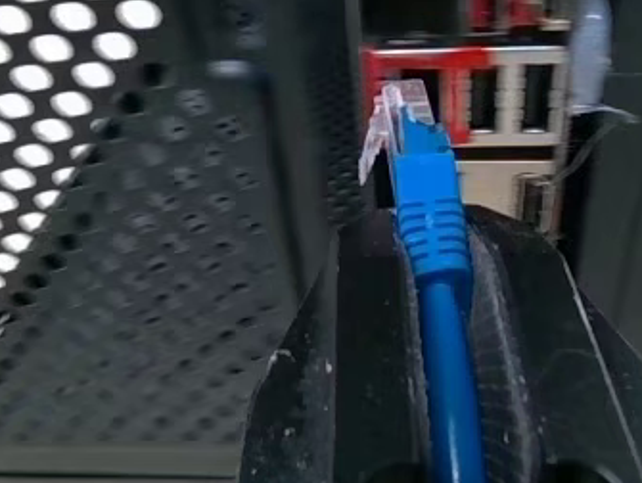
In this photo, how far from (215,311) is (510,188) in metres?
0.067

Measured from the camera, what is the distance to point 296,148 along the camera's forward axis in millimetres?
127

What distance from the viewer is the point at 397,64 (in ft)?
0.372

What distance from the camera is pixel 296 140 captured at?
0.127 m

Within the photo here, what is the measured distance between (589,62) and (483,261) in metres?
0.048

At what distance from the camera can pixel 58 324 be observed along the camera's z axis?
0.163 metres

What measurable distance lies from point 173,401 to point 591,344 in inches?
5.12

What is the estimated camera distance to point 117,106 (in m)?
0.124

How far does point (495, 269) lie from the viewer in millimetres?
74

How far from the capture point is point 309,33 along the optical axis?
0.113 m

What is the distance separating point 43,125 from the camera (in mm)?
127

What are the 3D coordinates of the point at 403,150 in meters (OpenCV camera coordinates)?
(0.011, -0.012, 0.099)

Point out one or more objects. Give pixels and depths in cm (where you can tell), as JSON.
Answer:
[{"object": "port", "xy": [420, 79], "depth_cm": 11.6}, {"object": "blue ethernet cable", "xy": [439, 340]}]

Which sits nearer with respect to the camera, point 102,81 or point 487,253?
point 487,253

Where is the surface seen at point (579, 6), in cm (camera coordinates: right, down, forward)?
(3.7, -3.3, 10.3)

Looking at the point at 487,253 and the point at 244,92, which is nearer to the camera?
the point at 487,253

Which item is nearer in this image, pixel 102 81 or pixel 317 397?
pixel 317 397

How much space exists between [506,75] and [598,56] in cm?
1.4
